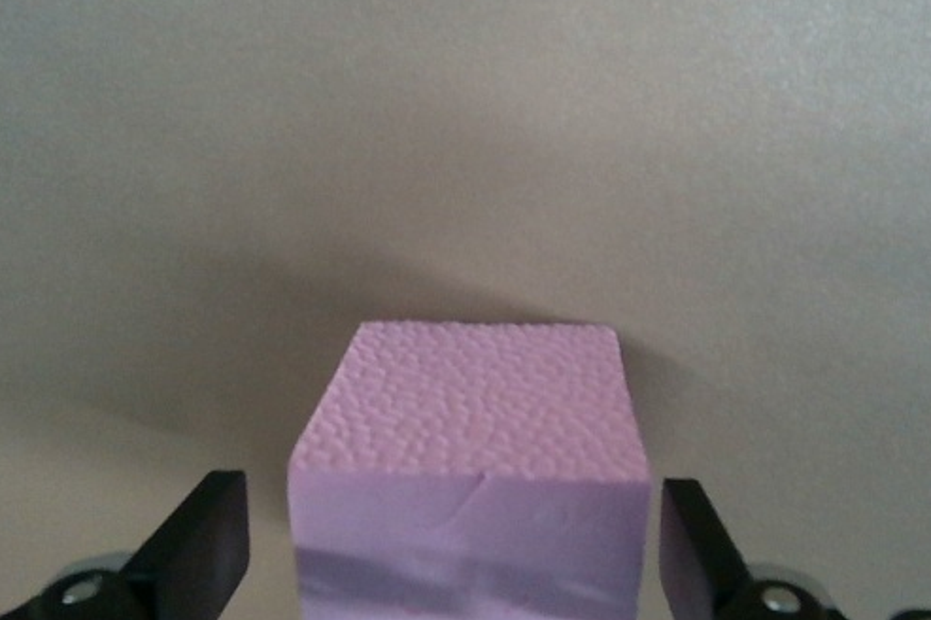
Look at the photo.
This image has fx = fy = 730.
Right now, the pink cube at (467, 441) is 0.050 m from the gripper tips.
